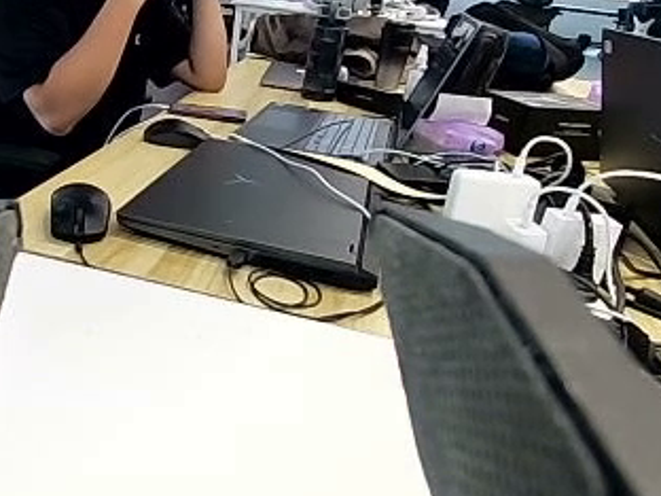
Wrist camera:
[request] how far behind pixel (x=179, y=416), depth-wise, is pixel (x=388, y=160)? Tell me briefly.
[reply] The additional distance from the camera to pixel (x=388, y=160), beyond pixel (x=179, y=416), is 58.1 cm.
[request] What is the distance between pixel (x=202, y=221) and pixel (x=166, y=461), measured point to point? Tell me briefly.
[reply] A straight line from pixel (x=202, y=221) to pixel (x=166, y=461) would be 31.7 cm long.
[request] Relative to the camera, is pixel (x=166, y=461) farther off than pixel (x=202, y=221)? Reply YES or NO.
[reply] NO
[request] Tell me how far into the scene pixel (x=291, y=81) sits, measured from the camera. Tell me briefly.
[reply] Pixel (x=291, y=81) is at a depth of 151.6 cm.
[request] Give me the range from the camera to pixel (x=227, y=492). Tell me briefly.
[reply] Pixel (x=227, y=492) sits 35.8 cm from the camera.
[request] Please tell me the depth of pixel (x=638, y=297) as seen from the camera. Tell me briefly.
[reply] Pixel (x=638, y=297) is at a depth of 69.7 cm.
